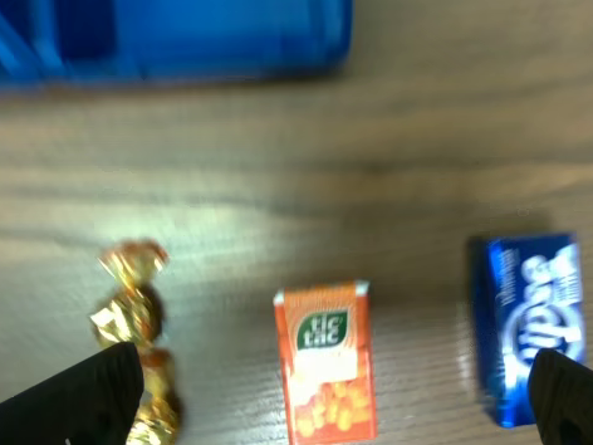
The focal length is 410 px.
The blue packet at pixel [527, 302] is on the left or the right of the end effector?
Looks like right.
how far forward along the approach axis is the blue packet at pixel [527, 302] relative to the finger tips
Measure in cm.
Roughly 6.3 centimeters ahead of the tips.
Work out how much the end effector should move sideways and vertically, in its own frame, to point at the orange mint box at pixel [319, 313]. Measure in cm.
Go 0.7 centimeters to the left and 2.9 centimeters down.
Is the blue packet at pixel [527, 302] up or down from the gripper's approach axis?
To aim directly at the blue packet at pixel [527, 302], the end effector must shift, in its own frame, down.
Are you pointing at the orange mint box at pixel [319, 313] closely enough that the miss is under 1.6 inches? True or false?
true
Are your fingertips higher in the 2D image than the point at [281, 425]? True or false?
True.
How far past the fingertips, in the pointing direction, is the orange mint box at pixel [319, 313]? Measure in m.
0.056 meters more.
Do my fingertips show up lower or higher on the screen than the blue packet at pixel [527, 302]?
The fingertips are lower in the picture.
